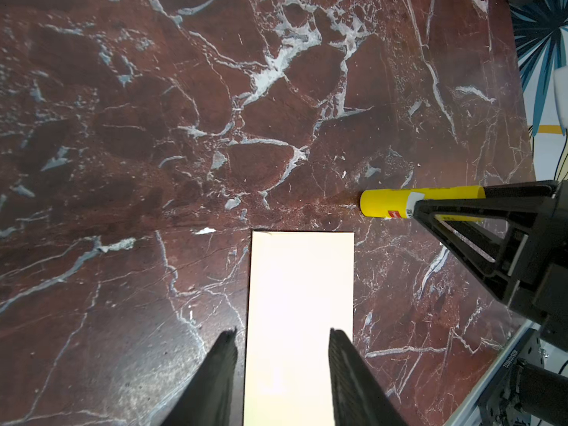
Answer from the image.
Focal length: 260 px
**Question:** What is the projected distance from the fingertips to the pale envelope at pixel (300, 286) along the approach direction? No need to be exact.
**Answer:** 4 in

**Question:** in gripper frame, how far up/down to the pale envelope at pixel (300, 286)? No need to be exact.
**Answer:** down by 3 in

